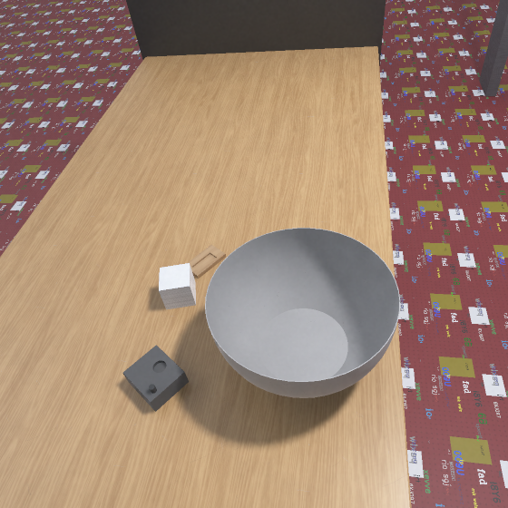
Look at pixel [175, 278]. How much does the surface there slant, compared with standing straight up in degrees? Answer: 90°
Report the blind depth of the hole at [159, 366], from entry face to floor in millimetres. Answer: 6 millimeters
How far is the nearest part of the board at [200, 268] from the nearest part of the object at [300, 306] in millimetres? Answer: 125 millimeters
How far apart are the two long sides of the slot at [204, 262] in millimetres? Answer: 19 millimeters
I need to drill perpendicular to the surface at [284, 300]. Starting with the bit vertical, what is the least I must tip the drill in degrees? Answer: 43°
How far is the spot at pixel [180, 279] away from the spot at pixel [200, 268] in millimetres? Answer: 79 millimeters
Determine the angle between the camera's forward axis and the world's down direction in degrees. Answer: 44°
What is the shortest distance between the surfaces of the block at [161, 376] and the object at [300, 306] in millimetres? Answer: 70 millimeters
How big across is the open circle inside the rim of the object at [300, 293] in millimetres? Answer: 241 millimeters
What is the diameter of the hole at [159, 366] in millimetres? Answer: 19 millimeters
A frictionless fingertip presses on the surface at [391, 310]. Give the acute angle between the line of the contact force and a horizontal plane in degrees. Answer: 12°
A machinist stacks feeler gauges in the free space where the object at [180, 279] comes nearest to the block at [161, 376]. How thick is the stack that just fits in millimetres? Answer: 84 millimeters
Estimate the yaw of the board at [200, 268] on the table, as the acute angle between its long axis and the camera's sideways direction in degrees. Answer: 46°
